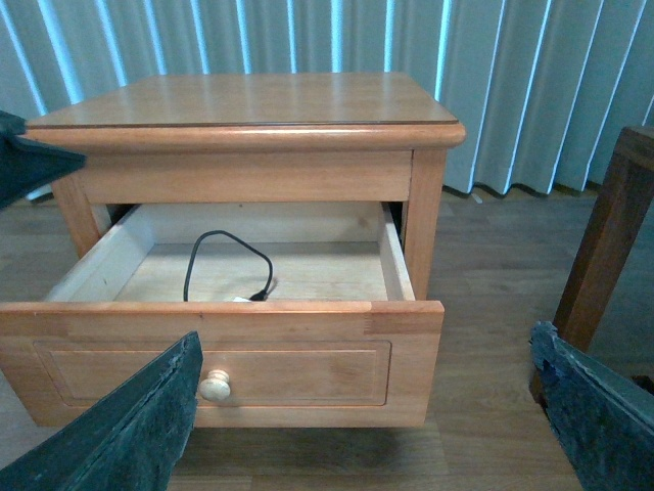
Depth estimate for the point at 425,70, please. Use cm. 127.1 cm
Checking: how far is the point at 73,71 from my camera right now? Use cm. 126.6 cm
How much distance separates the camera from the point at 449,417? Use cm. 67.6 cm
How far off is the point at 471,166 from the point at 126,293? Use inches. 46.5 in
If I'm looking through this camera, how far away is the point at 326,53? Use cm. 126.3 cm
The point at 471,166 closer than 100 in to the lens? yes
